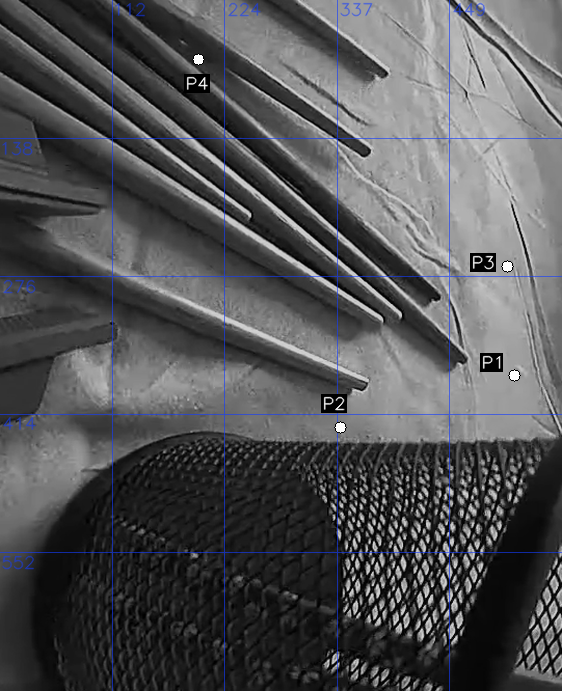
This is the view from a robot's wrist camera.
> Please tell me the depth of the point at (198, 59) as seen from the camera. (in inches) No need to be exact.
6 inches
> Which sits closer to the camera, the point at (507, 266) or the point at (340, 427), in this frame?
The point at (340, 427)
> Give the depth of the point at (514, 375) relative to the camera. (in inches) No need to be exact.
9 inches
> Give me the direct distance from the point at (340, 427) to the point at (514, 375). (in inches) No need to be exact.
4 inches
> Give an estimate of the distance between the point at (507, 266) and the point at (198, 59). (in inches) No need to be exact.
6 inches
